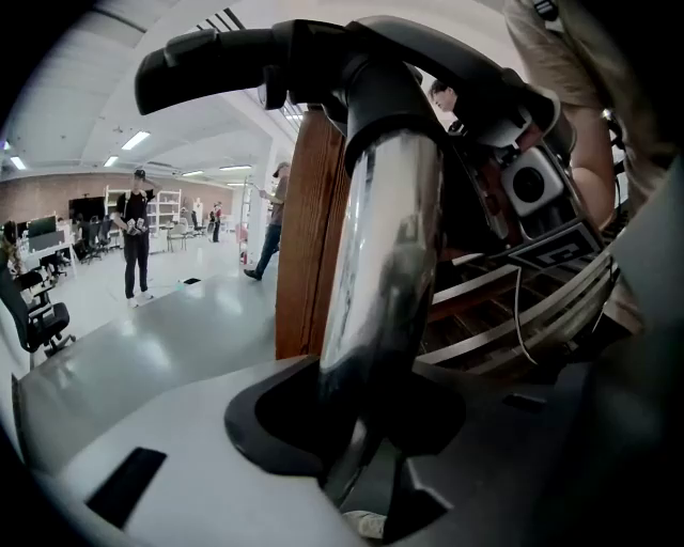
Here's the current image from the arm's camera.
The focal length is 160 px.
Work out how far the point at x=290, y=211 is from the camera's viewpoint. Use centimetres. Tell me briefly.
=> Estimated at 26.8 cm.
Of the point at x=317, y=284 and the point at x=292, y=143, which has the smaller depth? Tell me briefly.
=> The point at x=317, y=284, I think.
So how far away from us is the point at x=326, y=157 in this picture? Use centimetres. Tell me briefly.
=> Approximately 24.3 cm.
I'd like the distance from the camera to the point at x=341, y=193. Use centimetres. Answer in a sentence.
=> The depth is 25.7 cm.
